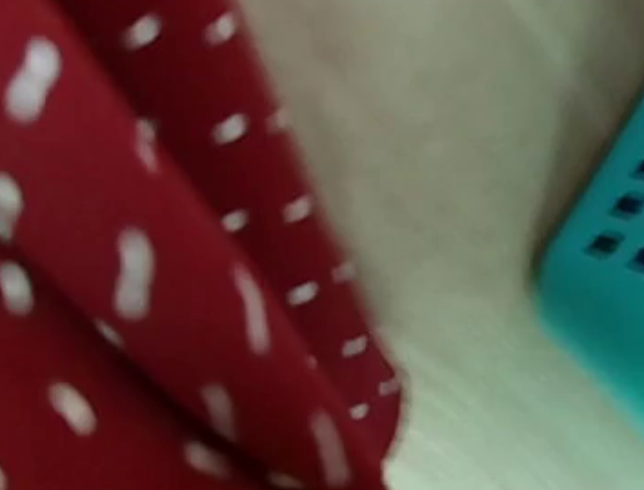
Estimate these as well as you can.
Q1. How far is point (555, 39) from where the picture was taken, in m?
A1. About 0.157 meters

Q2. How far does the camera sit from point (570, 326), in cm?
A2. About 16.6 centimeters

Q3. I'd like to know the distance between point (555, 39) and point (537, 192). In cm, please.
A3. About 3.5 centimeters

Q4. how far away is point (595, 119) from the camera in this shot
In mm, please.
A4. About 174 millimeters

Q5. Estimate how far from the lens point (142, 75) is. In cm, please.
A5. About 9.6 centimeters

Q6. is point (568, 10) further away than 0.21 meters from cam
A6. No

